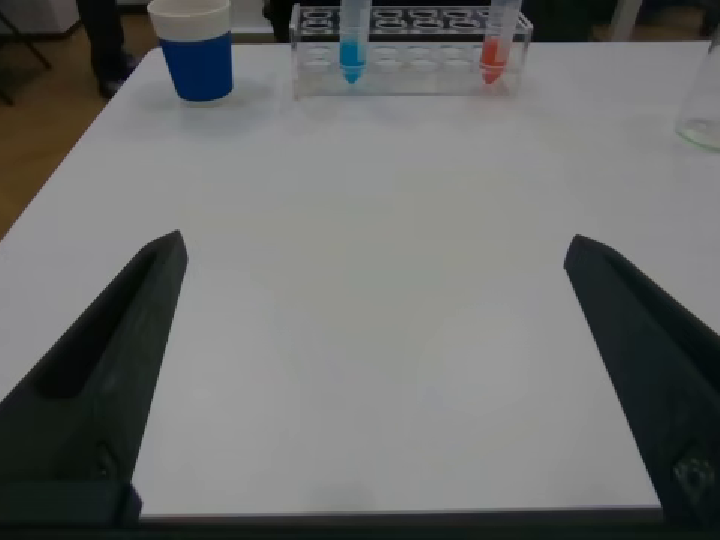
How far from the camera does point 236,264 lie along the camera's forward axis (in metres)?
0.326

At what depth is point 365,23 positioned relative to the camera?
1.562 ft

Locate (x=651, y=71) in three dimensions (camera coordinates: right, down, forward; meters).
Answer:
(0.348, -0.237, 0.589)

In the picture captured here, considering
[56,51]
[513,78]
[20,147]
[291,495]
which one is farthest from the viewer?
[56,51]

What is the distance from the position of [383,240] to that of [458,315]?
8.1 cm

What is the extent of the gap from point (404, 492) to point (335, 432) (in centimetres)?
4.3

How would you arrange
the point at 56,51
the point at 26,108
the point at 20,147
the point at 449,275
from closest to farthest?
the point at 449,275, the point at 20,147, the point at 26,108, the point at 56,51

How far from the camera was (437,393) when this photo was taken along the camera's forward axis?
0.847 ft

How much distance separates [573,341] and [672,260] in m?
0.115

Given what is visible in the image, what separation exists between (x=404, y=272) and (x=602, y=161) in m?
0.235

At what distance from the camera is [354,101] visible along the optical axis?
0.512 m

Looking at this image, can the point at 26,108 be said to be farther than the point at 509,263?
Yes

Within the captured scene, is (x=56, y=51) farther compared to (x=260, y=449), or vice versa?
(x=56, y=51)

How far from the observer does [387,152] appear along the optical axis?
43.5cm

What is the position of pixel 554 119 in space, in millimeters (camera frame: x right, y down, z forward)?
(194, -151, 491)

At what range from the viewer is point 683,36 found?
275.5cm

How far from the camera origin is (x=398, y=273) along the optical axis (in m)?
0.323

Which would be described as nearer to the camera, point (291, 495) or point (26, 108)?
point (291, 495)

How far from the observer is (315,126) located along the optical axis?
0.468 m

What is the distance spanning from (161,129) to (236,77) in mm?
134

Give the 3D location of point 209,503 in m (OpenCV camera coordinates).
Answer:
(-0.068, 0.104, 0.213)

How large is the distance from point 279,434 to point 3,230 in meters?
1.610

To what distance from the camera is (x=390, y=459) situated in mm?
232
